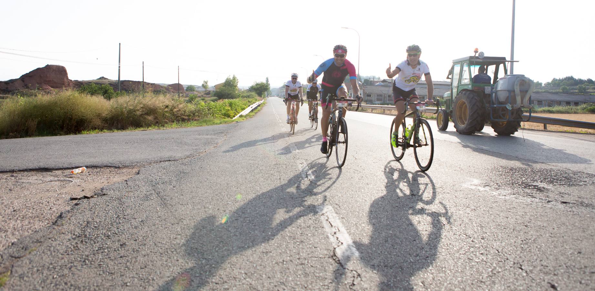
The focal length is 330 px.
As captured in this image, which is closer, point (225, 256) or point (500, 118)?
point (225, 256)

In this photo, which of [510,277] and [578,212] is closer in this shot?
[510,277]

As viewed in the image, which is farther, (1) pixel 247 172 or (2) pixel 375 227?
(1) pixel 247 172

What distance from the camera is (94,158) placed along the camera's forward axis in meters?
6.27

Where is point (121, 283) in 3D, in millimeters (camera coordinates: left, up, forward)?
(1099, -858, 2068)

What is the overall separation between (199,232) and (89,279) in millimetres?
865

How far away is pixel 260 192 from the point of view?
3.93 metres

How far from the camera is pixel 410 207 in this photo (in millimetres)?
3371

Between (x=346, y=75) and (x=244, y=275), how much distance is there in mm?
4803

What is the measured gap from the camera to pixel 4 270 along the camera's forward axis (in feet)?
7.18

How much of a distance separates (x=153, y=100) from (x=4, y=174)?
11.2 metres

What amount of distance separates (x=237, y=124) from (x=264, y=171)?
9.98m

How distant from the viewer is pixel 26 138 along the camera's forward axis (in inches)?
411

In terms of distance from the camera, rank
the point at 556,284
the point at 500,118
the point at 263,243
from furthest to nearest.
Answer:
the point at 500,118 > the point at 263,243 > the point at 556,284

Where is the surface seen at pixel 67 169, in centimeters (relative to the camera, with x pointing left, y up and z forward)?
(373, -40, 538)

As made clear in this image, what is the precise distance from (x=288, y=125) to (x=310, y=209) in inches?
407

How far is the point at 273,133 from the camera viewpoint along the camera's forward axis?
34.5ft

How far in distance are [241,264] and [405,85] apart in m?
4.64

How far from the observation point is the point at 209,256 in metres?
2.38

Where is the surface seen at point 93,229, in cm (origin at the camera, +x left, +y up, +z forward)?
(178, -73, 290)

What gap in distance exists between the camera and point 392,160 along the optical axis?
19.4 feet

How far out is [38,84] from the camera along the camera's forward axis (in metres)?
67.6

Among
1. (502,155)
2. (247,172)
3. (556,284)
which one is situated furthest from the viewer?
(502,155)
